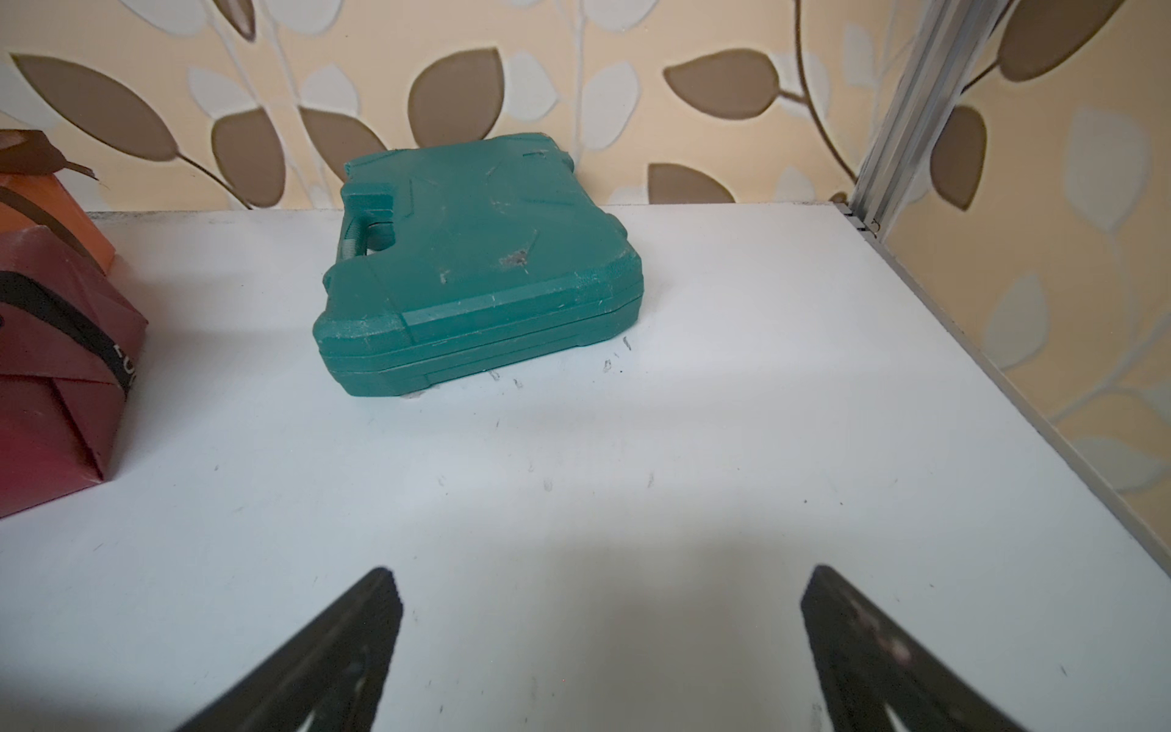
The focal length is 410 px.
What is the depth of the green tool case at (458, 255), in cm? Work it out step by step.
Physical size ≈ 19.0 cm
Edge pixels: (326, 291), (610, 214)
Size in pixels = √((610 - 326)² + (291 - 214)²) = 294 px
Depth = focal length × physical size / size in pixels = 410 × 19.0 / 294 = 26.5 cm
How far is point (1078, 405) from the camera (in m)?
0.249
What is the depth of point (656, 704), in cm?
15.2
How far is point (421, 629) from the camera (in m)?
0.169
